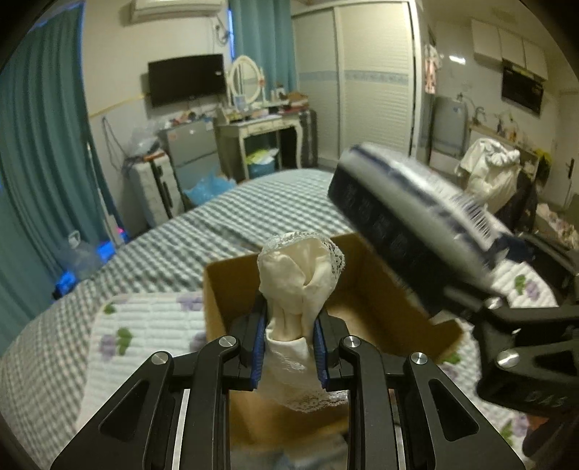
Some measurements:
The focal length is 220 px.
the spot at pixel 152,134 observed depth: 128.1 centimeters
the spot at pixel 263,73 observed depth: 184.8 centimeters
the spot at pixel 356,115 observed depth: 194.4 centimeters
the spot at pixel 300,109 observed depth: 196.8 centimeters
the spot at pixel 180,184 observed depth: 148.2 centimeters
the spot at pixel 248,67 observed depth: 168.0 centimeters
